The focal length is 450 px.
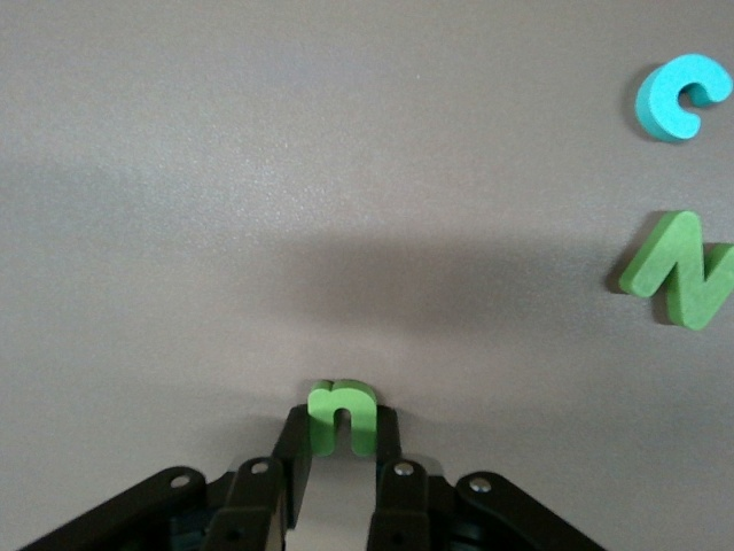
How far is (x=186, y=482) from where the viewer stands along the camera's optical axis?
109 mm

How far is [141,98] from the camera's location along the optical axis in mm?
148

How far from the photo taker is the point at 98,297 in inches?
6.11

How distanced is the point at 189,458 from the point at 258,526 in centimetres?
8.6

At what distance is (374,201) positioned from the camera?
0.15 m

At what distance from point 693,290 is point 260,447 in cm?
15.6

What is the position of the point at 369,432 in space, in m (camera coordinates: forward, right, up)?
(0.151, 0.000, -0.051)

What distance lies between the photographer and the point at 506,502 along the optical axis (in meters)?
0.10

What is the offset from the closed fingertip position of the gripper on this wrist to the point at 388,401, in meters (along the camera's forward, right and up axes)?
(-0.007, 0.017, 0.020)

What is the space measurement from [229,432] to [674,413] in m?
0.16

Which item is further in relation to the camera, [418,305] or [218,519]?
[418,305]

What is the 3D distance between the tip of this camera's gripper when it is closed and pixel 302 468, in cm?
2.7

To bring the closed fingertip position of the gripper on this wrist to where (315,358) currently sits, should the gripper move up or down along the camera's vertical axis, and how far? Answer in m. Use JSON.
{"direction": "up", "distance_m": 0.035}

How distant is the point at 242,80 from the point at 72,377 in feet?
0.39

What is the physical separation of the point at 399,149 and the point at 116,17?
0.10 metres

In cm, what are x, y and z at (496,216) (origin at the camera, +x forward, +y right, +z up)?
(15.0, 4.2, 2.2)

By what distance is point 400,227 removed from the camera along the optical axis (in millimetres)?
151

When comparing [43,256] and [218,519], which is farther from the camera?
[43,256]

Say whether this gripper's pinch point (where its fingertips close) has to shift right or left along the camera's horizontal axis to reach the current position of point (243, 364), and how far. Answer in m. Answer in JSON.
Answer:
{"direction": "left", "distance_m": 0.034}

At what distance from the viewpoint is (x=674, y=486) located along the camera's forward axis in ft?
0.52

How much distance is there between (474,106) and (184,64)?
97 mm

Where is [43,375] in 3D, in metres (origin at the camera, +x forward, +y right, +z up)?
(0.158, -0.118, -0.034)

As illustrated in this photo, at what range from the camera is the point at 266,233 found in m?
0.15

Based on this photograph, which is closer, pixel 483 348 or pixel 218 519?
pixel 218 519

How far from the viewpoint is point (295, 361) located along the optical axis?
15.6 cm
